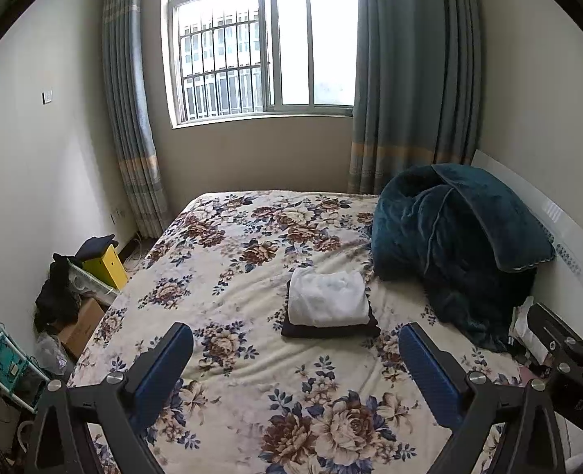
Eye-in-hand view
Compute the depth of the folded white garment at pixel <328, 296> in camera coordinates. Answer: 759 mm
From this vantage point, how far off is the yellow box at pixel <104, 265>? Answer: 1297 mm
Which is the closer of the two, the floral bed at pixel <251, 382> or the dark teal quilt at pixel <456, 242>? Answer: The floral bed
How far does the folded dark garment at pixel <334, 331> lie from the point of view of this shot? Answer: 737 mm
Does pixel <186, 179> lie beyond 3800 mm of the camera? Answer: No
Pixel <206, 82>: less than 700 mm from camera? Answer: No
